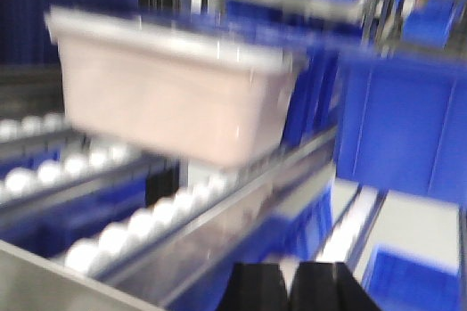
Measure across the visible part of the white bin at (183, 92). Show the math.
Physical size ≈ 30.1 cm
Opposite edges: (61, 63), (285, 116)
Apparent size = √((285 − 61)² + (116 − 63)²) = 230 px
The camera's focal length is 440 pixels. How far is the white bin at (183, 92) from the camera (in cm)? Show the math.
Depth = focal length × physical size ÷ apparent size = 440 × 30.1 ÷ 230 = 57.6 cm
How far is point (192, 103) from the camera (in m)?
0.527
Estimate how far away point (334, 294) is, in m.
0.099
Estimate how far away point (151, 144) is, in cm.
57.0
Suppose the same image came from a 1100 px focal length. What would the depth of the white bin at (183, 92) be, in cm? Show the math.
Depth = focal length × physical size ÷ apparent size = 1100 × 30.1 ÷ 230 = 144.0 cm
